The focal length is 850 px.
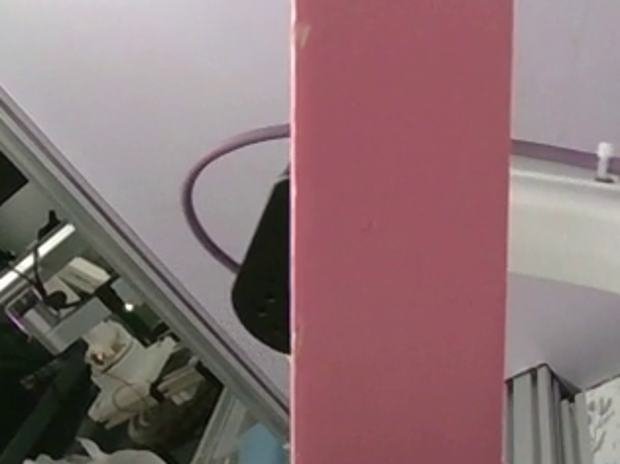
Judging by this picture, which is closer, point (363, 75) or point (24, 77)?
point (363, 75)

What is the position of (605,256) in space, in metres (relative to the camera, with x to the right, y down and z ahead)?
(0.133, 0.011, 0.371)

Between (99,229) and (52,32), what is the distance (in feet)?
0.681

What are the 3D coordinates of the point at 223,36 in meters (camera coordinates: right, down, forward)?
(-0.078, -0.180, 0.788)

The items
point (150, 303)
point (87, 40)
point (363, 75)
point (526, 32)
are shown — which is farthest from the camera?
point (150, 303)

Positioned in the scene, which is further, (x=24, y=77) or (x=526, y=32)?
(x=24, y=77)

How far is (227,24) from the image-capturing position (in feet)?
2.560

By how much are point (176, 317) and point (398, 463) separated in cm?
88.9

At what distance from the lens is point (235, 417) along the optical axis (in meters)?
1.280

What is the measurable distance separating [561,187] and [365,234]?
1.034ft

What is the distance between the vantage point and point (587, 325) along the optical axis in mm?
860

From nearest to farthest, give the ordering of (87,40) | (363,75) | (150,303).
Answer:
(363,75) < (87,40) < (150,303)

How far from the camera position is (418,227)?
0.075 meters

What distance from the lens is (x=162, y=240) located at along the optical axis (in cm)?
92.6

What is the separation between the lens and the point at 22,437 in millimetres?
3149

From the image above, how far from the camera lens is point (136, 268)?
0.928m

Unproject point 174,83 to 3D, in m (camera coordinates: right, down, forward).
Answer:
(-0.129, -0.142, 0.824)

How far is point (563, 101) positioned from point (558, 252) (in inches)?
15.67

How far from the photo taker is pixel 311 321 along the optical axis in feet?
0.250

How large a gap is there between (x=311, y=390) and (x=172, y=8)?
75.3 cm

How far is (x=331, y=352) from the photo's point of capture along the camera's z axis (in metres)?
0.076

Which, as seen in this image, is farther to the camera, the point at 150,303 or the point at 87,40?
the point at 150,303
